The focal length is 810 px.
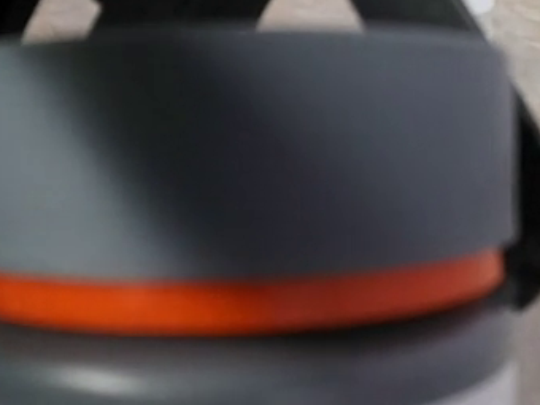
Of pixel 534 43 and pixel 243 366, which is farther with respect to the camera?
pixel 534 43

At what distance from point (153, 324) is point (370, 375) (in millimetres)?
14

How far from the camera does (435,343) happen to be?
5.3cm

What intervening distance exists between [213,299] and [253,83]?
1.3cm

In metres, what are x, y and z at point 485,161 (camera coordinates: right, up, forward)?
(0.015, 0.003, 0.055)

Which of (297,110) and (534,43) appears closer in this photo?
(297,110)

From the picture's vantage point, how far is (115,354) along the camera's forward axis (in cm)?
4.8

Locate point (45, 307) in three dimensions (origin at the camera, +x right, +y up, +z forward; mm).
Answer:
(-14, -7, 50)

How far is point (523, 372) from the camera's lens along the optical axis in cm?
34.5

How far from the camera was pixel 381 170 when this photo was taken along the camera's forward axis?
4.9 centimetres

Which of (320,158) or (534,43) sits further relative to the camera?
(534,43)

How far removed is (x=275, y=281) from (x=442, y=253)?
0.012 meters

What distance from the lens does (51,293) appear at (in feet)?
0.164

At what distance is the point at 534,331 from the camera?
1.178ft

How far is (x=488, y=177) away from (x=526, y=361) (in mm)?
317

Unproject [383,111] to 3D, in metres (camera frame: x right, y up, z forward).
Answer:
(0.007, 0.005, 0.049)

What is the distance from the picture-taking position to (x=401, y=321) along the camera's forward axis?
52mm

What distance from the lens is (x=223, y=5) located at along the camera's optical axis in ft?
0.359

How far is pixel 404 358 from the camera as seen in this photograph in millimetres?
51

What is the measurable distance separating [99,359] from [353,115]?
0.070ft
